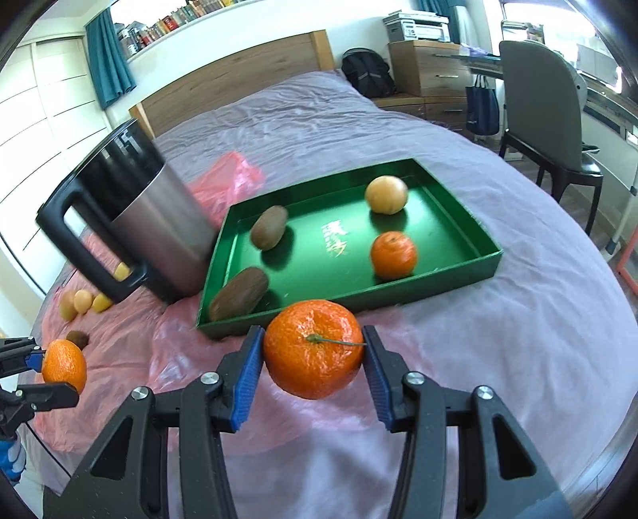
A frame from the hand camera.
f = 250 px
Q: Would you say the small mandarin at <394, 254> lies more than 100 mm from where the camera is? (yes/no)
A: Yes.
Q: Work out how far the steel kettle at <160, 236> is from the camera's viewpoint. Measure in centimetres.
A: 24.4 cm.
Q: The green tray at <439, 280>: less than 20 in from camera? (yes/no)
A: Yes.
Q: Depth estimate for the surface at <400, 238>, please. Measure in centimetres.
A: 21.1 cm.
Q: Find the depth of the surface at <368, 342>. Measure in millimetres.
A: 100 mm.
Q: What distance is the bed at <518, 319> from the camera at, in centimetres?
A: 14.8 cm.
